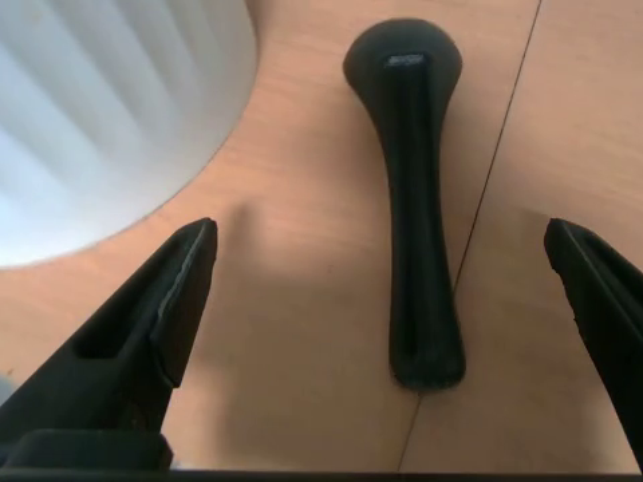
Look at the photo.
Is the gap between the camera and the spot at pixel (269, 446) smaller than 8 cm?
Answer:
no
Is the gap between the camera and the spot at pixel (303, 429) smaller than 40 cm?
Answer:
yes
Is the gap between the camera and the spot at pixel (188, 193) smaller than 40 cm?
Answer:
yes
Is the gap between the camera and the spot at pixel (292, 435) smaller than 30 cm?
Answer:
yes
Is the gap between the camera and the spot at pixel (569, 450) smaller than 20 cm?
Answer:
yes
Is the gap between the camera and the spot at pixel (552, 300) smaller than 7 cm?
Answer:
no
